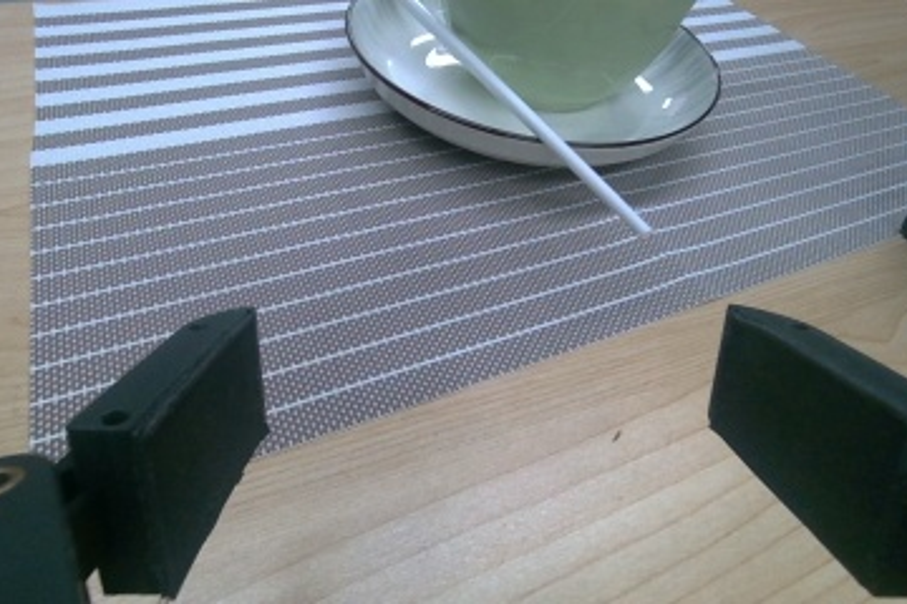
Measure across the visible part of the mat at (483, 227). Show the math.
Physical size ≈ 36.2 cm
Edges: (34, 227), (898, 227)
Apparent size = 898 - 34 = 864 px
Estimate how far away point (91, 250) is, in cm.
19.4
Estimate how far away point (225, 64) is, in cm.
28.0
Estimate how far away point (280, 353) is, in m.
0.174
